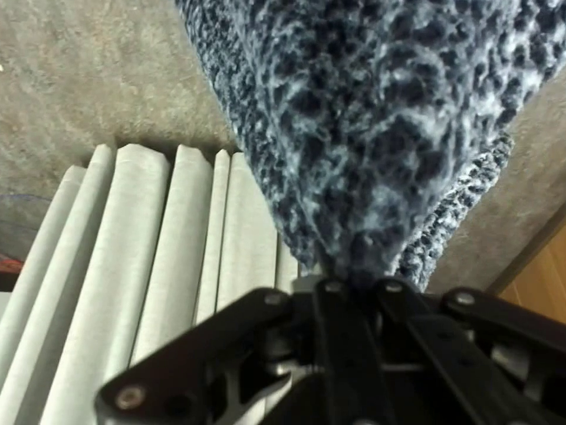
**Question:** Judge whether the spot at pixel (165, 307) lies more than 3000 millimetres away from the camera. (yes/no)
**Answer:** no

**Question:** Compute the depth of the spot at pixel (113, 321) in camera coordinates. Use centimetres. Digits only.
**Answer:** 137.4

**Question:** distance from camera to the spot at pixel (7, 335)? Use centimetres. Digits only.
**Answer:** 135.9

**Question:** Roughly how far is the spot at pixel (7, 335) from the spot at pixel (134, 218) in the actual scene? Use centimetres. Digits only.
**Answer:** 56.2

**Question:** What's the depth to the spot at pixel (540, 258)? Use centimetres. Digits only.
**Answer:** 220.6

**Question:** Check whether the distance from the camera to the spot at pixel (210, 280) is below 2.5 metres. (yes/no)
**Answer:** yes

